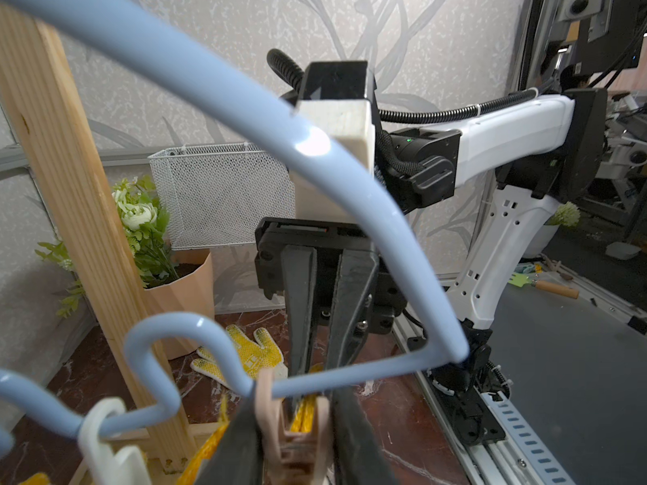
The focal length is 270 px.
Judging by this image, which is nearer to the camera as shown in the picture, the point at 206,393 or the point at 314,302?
the point at 314,302

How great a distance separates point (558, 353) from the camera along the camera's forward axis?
23.20 inches

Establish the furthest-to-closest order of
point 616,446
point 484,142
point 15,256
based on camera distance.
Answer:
point 15,256, point 616,446, point 484,142

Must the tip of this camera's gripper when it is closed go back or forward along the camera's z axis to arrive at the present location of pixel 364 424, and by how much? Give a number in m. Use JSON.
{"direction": "back", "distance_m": 0.021}

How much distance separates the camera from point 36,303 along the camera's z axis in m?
0.507

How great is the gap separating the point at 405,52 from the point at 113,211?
0.601m

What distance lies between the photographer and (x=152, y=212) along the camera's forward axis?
428mm

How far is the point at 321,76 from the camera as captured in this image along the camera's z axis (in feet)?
0.370

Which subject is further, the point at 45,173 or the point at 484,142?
the point at 484,142

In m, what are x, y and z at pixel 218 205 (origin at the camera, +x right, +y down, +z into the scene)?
(-0.247, -0.081, 0.618)

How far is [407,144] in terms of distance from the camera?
26.0cm

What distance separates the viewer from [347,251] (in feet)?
0.512

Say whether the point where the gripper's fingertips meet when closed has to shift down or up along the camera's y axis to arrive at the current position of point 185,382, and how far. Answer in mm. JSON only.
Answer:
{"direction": "down", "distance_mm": 200}

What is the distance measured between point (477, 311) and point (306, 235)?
362 millimetres

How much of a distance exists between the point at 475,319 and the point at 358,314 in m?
0.357

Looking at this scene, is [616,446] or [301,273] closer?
[301,273]

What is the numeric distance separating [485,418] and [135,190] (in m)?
0.682

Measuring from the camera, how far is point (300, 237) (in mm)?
168

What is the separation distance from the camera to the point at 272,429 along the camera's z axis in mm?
71

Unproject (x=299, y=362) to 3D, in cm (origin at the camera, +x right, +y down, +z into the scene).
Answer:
(-1.1, 5.2, 12.5)

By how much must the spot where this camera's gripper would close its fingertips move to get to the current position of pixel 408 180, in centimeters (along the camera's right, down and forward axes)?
(8.1, -10.0, 14.9)

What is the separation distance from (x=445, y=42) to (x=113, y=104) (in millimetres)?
687

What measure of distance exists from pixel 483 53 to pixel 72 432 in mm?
789

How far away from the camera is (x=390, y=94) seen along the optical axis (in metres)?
0.603

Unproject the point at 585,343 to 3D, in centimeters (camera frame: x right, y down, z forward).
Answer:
(53.8, 19.6, 61.4)

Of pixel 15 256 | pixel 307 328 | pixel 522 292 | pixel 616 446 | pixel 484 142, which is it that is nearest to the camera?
pixel 307 328

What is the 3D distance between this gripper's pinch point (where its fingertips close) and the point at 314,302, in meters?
0.056
